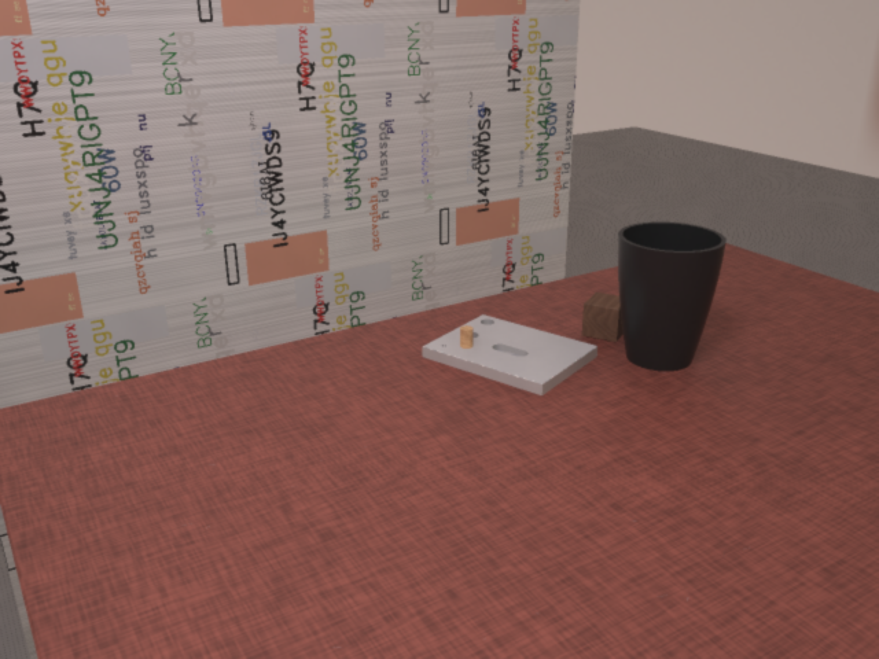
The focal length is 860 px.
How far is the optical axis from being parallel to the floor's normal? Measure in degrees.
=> 67
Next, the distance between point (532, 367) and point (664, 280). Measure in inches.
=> 6
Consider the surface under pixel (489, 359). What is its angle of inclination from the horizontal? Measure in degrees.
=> 1
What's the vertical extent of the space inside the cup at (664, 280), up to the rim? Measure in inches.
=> 5
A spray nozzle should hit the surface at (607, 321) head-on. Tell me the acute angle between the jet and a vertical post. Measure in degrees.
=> 90
